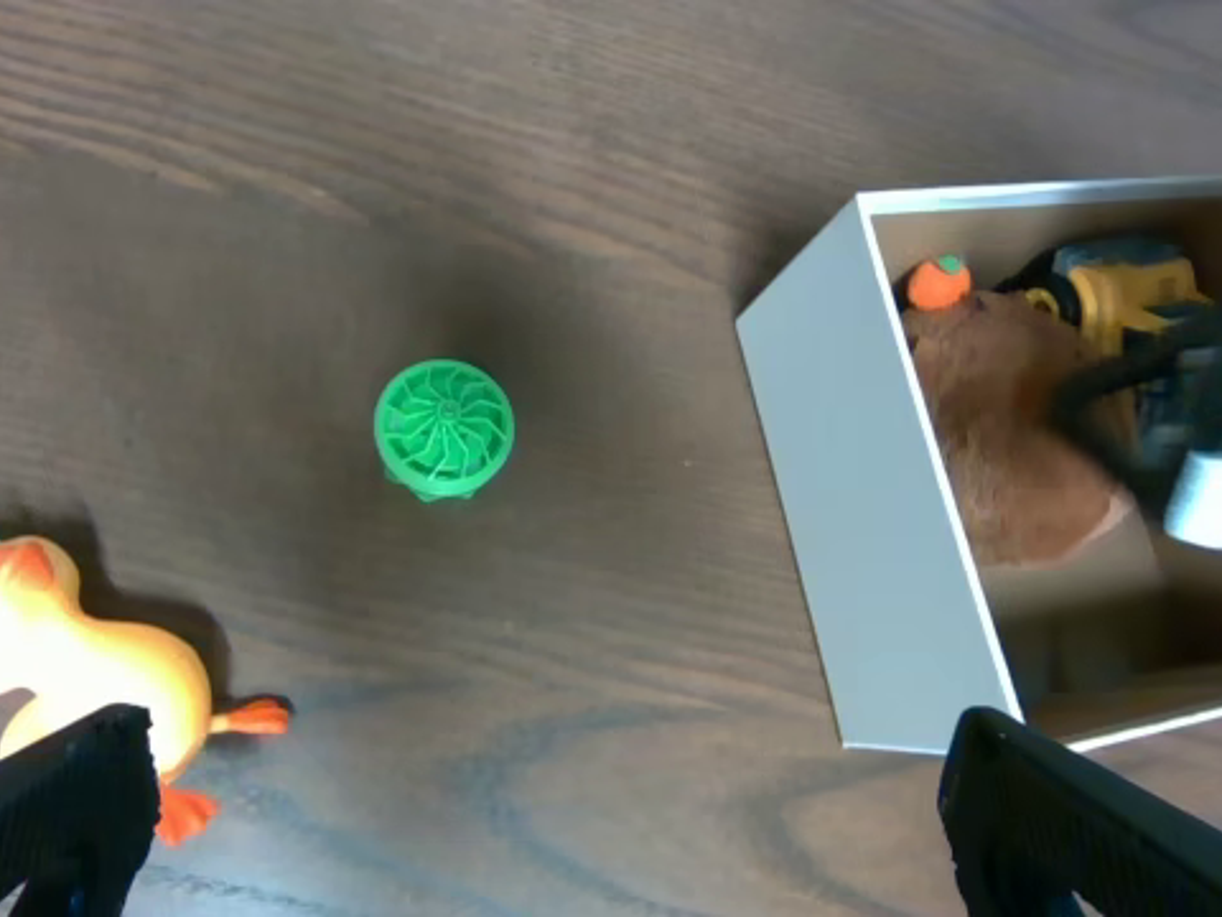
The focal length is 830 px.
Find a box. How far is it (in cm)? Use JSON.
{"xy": [1134, 640], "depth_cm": 36.7}
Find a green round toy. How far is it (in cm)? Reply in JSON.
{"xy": [444, 421], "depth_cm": 30.0}
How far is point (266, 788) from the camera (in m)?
0.284
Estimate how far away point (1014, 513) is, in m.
0.319
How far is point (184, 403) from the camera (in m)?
0.315
